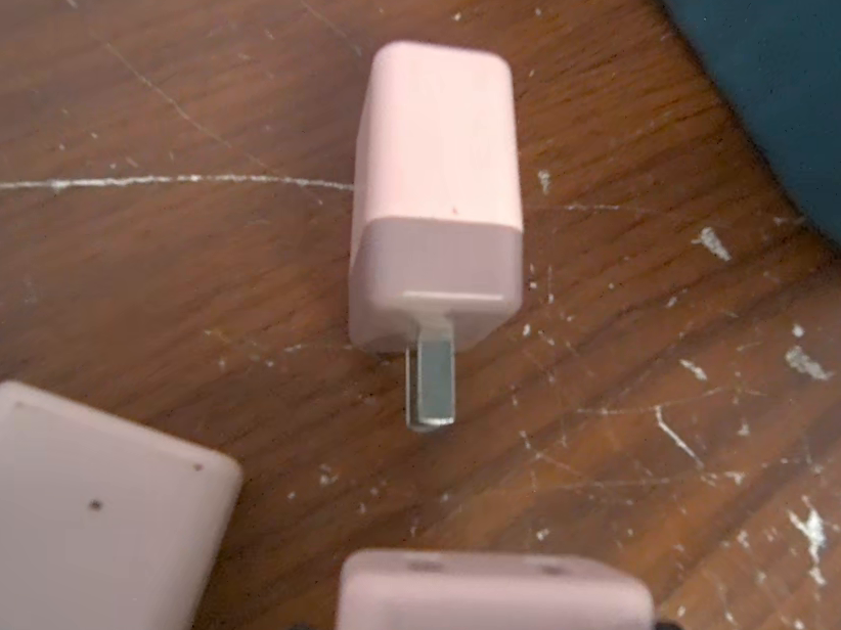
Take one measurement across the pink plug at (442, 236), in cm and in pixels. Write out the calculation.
Physical size ~ 2.8 cm
Opposite edges: (352, 234), (522, 239)
Apparent size = sqrt((522 - 352)**2 + (239 - 234)**2) = 170 px
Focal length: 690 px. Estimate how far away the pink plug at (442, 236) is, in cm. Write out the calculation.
Depth = focal length * physical size / apparent size = 690 * 2.8 / 170 = 11.4 cm
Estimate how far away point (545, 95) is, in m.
0.172
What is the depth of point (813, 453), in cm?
16.7
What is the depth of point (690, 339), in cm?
16.6
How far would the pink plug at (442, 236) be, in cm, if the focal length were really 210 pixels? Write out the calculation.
Depth = focal length * physical size / apparent size = 210 * 2.8 / 170 = 3.5 cm
